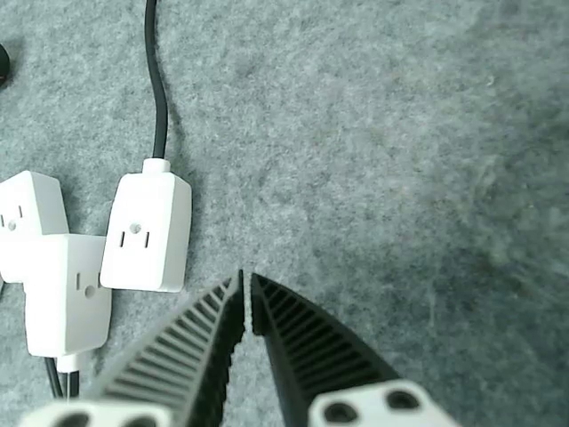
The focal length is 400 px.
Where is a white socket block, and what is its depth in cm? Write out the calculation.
Pixel: (68, 302)
Edge pixels: (66, 235), (69, 354)
Size in pixels = √((69 − 66)² + (354 − 235)²) = 119 px
Physical size ≈ 4.8 cm
Distance = focal length × physical size / size in pixels = 400 × 4.8 / 119 = 16.1 cm
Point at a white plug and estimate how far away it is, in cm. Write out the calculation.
Pixel: (145, 257)
Edge pixels: (141, 289), (156, 158)
Size in pixels = √((156 − 141)² + (289 − 158)²) = 132 px
Physical size ≈ 5.7 cm
Distance = focal length × physical size / size in pixels = 400 × 5.7 / 132 = 17.3 cm
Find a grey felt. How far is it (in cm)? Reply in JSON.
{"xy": [370, 149], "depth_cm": 16.2}
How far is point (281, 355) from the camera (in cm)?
9.0
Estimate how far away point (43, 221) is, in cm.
19.1
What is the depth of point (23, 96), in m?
0.245
